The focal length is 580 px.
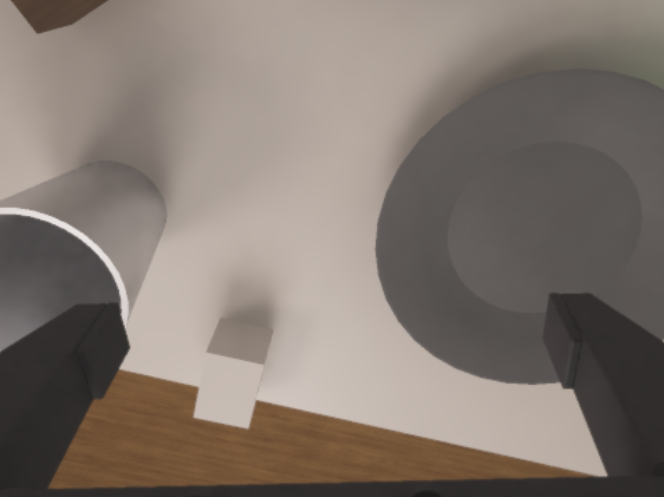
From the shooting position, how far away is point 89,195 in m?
0.291

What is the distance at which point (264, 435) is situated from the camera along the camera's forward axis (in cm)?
154.5

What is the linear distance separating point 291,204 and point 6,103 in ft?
0.551

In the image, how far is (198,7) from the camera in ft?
0.987

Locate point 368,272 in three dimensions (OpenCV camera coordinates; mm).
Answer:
(23, 15, 371)

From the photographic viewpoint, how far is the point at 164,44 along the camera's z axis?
0.312m

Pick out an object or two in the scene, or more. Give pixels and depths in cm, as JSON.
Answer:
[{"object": "cup", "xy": [43, 260], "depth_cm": 33.9}, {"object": "plate", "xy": [552, 218], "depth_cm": 33.9}]

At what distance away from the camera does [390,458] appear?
1559mm

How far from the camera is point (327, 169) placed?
33.9cm

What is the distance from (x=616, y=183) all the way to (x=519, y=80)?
0.311ft

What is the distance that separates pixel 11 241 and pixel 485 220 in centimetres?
26.3

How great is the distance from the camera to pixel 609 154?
317mm

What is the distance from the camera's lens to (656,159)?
0.310m

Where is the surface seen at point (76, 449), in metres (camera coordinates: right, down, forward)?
(-0.672, 0.530, 1.610)

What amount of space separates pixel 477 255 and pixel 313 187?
0.110 metres
